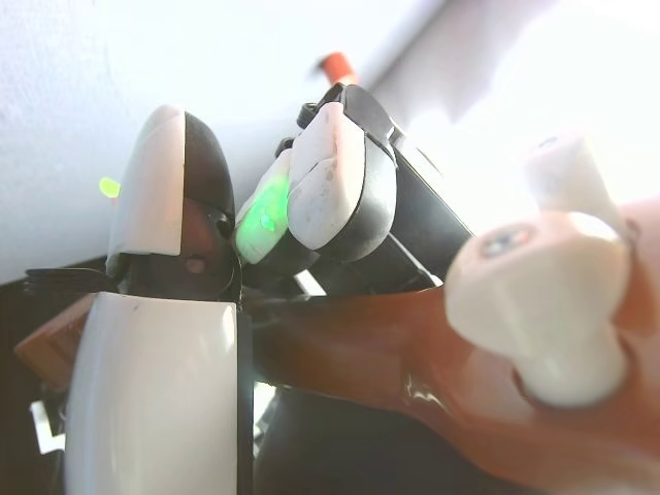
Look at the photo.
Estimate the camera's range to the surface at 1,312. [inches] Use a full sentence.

The depth of the surface at 1,312 is 19.6 in.

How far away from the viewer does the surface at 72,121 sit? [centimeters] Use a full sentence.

Measured from the camera, the surface at 72,121 is 28.0 cm away.

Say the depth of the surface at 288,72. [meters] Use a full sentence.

The surface at 288,72 appears at a camera distance of 0.354 m.

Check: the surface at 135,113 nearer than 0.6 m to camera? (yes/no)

Yes

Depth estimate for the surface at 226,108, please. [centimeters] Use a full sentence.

The surface at 226,108 appears at a camera distance of 36.0 cm.

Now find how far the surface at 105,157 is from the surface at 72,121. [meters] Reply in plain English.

Straight-line distance, the surface at 72,121 to the surface at 105,157: 0.065 m.

